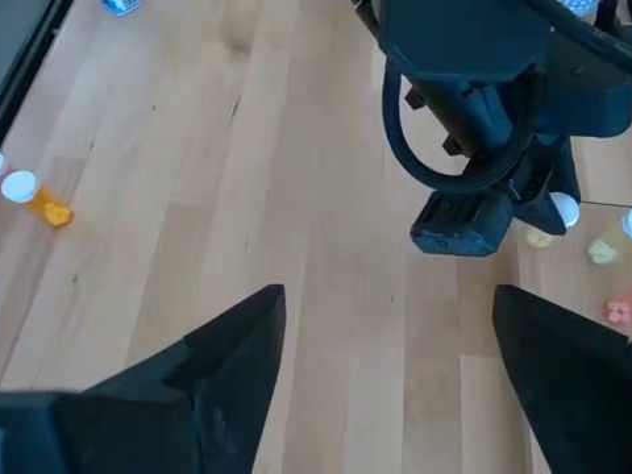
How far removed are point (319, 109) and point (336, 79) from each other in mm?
49

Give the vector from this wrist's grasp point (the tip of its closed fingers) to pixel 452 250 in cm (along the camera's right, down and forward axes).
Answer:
(6.0, -1.0, 13.2)

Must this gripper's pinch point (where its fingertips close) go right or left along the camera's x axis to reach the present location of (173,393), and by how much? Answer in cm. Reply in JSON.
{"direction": "left", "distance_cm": 3.8}

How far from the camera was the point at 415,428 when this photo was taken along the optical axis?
1.092 ft

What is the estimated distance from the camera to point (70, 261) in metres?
0.402

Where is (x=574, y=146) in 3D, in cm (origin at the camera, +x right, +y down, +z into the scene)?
(28.2, -9.8, 44.2)

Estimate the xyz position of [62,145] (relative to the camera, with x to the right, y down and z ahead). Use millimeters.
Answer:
(-261, -95, 459)

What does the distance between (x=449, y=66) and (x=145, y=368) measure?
15.2 centimetres

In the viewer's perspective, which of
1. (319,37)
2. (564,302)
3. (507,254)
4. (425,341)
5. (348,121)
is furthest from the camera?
(319,37)

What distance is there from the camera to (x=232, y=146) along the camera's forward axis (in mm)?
454

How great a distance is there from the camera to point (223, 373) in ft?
0.232

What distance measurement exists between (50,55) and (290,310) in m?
0.418

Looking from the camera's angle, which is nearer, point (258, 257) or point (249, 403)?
point (249, 403)

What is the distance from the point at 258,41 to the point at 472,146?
14.72 inches

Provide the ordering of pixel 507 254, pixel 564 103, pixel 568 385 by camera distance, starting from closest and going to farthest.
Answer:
pixel 568 385
pixel 564 103
pixel 507 254

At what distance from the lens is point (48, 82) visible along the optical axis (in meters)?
0.497

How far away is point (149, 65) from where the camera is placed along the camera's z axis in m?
0.505

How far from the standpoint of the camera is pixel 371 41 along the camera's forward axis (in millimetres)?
517

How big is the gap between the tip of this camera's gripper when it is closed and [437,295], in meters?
0.288

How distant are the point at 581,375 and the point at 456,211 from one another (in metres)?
0.174

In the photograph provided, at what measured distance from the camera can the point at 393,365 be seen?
0.354 metres

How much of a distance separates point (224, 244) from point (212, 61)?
9.35 inches

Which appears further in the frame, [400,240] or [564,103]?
[400,240]

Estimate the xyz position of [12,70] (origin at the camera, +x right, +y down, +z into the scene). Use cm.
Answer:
(-33.9, -18.6, 49.9)

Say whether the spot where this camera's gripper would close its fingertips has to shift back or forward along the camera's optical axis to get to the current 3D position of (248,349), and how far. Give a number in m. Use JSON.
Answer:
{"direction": "back", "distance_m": 0.027}

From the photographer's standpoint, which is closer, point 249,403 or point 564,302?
point 249,403

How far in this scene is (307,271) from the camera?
0.393 m
